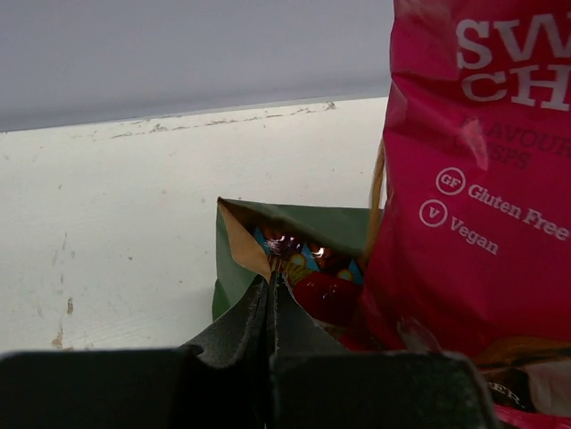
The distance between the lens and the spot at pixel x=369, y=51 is 44.9cm.
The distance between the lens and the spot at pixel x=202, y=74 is 40.3cm.
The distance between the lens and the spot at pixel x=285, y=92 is 47.4cm.
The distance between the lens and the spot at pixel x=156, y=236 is 37.2cm.
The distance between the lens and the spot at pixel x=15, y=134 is 37.4cm.
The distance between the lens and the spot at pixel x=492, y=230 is 13.4cm.
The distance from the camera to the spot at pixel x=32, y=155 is 37.1cm.
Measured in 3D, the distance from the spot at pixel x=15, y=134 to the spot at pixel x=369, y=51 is 42.8cm.
